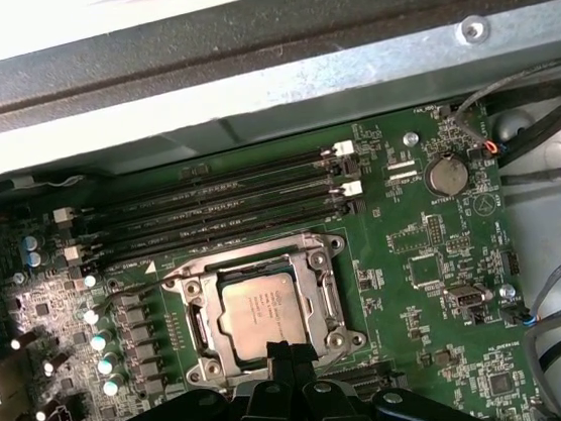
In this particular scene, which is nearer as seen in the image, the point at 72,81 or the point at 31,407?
the point at 72,81

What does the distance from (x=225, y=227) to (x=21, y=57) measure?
15.6 centimetres

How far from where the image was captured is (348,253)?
22.2 centimetres

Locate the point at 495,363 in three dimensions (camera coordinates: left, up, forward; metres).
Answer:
(-0.122, -0.087, 0.229)

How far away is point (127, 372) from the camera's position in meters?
0.223

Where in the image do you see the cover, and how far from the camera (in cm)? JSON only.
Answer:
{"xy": [323, 297], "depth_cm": 21.7}

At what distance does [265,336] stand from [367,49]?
0.177 metres

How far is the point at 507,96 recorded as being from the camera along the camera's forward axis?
9.14 inches

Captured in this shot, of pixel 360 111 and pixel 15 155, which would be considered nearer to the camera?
pixel 15 155

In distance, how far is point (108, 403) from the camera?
225 mm

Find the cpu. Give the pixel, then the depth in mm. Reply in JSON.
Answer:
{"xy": [265, 310], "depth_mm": 215}

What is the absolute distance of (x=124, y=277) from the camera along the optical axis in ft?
0.718

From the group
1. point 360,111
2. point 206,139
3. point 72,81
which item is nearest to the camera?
point 72,81

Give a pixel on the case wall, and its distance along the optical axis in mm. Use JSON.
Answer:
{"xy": [246, 79], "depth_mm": 69}

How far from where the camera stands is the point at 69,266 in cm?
20.0

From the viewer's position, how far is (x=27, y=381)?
218 millimetres

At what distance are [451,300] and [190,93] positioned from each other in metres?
0.203

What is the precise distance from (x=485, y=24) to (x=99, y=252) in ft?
0.673

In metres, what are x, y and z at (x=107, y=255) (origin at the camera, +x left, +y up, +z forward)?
(0.095, -0.025, 0.216)

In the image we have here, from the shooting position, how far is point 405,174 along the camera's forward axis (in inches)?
8.63
